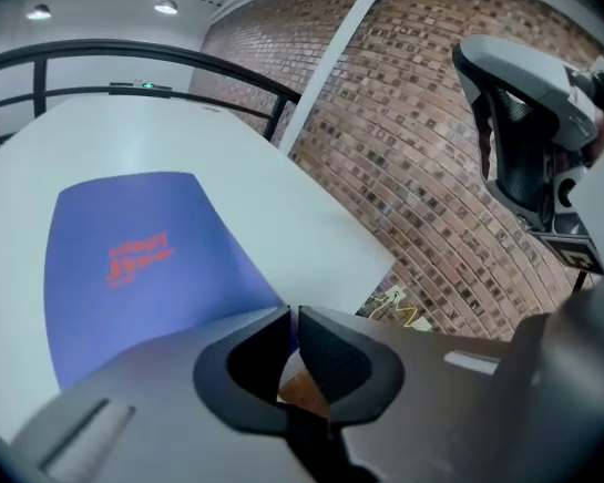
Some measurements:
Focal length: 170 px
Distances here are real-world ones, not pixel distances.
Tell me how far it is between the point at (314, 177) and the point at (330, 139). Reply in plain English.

About 11.0 inches, straight-line.

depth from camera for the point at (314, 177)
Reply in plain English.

Estimated at 43.1 inches.

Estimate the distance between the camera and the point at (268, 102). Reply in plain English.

That's 48.2 inches.

